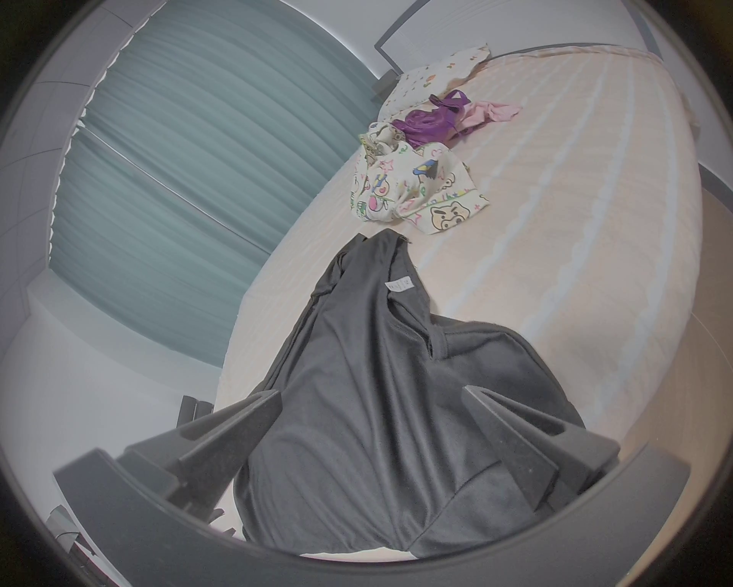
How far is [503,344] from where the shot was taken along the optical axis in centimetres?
13.7

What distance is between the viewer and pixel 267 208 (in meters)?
1.411

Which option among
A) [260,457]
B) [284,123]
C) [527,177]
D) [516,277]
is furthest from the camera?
[284,123]

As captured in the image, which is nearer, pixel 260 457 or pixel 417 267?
pixel 417 267

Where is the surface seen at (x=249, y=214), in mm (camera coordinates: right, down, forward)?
(-936, -634, 1380)

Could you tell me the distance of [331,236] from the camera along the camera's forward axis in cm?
54.5

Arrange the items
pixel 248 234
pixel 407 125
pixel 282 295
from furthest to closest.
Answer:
1. pixel 248 234
2. pixel 282 295
3. pixel 407 125

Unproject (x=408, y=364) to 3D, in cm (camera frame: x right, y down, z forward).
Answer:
(4.2, 6.9, 18.5)

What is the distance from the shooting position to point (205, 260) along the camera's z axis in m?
1.418

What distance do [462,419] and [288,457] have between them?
0.881 ft

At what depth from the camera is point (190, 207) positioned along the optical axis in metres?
1.161

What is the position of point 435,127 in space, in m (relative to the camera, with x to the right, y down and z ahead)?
(0.136, -0.325, 0.305)

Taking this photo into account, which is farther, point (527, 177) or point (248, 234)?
point (248, 234)

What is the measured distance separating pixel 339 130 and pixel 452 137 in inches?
54.12

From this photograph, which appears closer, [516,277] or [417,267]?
[516,277]

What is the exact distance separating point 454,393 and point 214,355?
2666mm

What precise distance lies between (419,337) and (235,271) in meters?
1.865

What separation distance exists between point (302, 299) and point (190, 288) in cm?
180.3

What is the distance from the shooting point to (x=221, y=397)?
659mm

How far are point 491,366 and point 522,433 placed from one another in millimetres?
101

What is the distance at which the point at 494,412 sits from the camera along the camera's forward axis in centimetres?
6.2

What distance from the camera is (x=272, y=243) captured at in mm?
1571

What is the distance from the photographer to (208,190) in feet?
3.791
